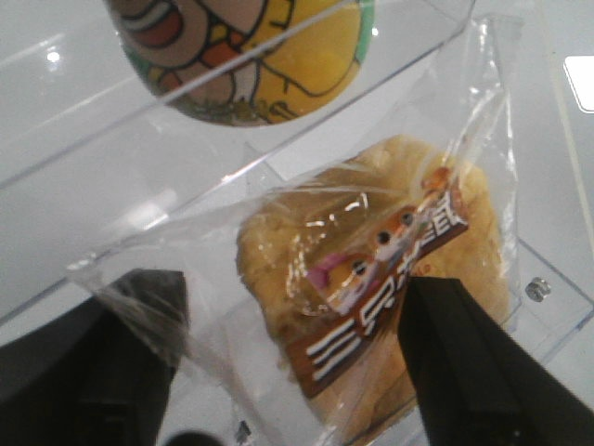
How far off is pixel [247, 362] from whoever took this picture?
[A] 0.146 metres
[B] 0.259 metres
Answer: A
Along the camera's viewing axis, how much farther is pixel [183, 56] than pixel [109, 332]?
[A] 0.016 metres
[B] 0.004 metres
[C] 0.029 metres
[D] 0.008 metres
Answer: C
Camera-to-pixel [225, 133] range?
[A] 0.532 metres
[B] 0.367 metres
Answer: B
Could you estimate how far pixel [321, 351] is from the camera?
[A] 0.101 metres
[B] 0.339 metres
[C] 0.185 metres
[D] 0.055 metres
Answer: A
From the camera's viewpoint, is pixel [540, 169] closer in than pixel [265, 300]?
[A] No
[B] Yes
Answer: A
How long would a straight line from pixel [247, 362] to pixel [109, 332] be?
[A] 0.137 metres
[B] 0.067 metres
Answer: B
